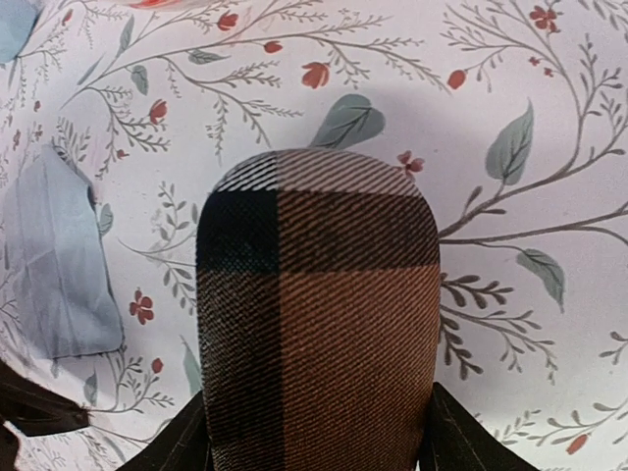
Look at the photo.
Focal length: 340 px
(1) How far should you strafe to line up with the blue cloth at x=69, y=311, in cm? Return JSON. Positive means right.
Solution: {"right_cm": -15.1}
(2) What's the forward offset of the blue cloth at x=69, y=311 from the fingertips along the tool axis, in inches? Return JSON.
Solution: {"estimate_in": 2.6}
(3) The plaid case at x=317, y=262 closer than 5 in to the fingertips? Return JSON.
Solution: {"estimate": true}
